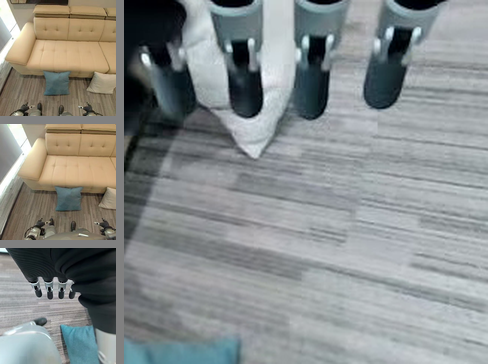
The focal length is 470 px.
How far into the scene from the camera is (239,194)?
0.730 m

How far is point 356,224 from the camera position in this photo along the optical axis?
67.0 centimetres

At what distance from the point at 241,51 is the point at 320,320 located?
52.1cm

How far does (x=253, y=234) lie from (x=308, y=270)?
0.333ft

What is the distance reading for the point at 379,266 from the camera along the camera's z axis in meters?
0.639

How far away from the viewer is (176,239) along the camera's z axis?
721 mm

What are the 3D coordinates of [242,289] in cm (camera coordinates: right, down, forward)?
(-9.1, 15.4, 66.5)

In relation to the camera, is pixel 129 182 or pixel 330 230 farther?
pixel 129 182

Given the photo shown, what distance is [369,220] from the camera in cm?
67.0

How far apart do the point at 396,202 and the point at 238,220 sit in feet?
0.776

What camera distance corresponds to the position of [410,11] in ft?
0.402

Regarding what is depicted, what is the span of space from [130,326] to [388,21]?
26.22 inches

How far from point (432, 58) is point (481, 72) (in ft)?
0.254

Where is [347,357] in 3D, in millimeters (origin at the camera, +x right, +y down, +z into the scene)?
(51, 222, 601)

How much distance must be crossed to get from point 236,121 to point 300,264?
244mm

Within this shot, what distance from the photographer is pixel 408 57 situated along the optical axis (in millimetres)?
148

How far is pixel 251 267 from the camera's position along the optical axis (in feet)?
2.216

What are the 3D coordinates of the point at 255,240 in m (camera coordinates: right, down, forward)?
(-0.074, 0.087, 0.692)

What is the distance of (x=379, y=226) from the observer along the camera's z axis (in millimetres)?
662

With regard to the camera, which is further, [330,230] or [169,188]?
[169,188]
